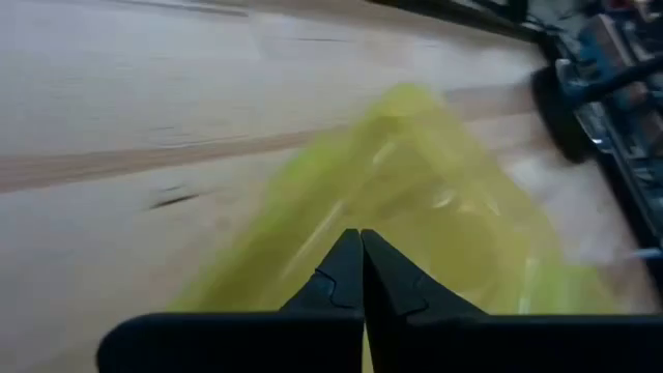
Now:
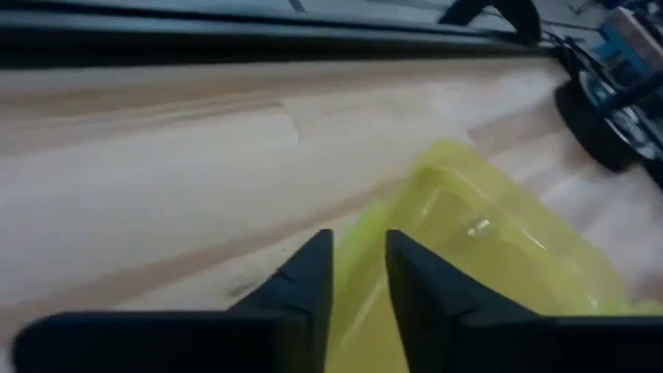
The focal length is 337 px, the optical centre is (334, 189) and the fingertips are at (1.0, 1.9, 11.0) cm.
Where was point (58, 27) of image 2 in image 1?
out of view
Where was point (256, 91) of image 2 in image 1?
out of view
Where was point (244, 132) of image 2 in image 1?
[201, 34]
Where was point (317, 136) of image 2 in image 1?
[278, 59]
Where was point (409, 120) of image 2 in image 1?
[387, 65]
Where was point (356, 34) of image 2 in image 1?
out of view
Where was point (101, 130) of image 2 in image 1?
out of view
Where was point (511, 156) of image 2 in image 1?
[481, 126]
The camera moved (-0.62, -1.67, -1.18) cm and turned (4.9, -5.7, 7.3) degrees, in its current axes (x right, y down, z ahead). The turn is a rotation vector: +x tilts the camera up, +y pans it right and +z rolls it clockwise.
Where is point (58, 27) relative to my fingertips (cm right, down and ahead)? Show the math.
Match in image 1: out of view, so can't triangulate
Depth ≈ 11.7 cm
Right of the camera = (x - centre x) · depth / focal length = (58 - 334) · 11.7 / 337 = -9.6 cm
Down from the camera = (y - centre y) · depth / focal length = (27 - 189) · 11.7 / 337 = -5.6 cm
Offset = (right, down, depth) - fingertips = (-9.6, -5.6, 11.7) - (1.0, 1.9, 11.0) = (-10.6, -7.5, 0.7) cm
If I closed now, would that point be between the fingertips? no
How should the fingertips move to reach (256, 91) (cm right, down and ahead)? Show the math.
Match in image 1: out of view, so can't triangulate
Depth ≈ 16.7 cm
Right of the camera = (x - centre x) · depth / focal length = (256 - 334) · 16.7 / 337 = -3.9 cm
Down from the camera = (y - centre y) · depth / focal length = (91 - 189) · 16.7 / 337 = -4.9 cm
Offset = (right, down, depth) - fingertips = (-3.9, -4.9, 16.7) - (1.0, 1.9, 11.0) = (-4.9, -6.8, 5.7) cm
If I closed now, would that point be between the fingertips? no
